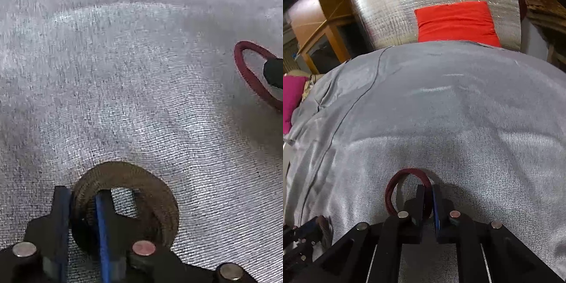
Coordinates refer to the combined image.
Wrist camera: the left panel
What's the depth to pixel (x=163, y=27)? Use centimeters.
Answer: About 19.4 centimeters from the camera.
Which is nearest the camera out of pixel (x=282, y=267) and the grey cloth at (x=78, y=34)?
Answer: Pixel (x=282, y=267) is closer to the camera.
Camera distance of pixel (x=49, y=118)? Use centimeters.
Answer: I'd estimate 14.8 centimeters.
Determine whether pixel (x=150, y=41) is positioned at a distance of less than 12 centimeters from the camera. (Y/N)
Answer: N
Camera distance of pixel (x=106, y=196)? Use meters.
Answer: The camera is 0.106 meters from pixel (x=106, y=196).
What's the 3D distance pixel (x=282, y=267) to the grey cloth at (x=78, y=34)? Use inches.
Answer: Best guess: 7.5 inches.
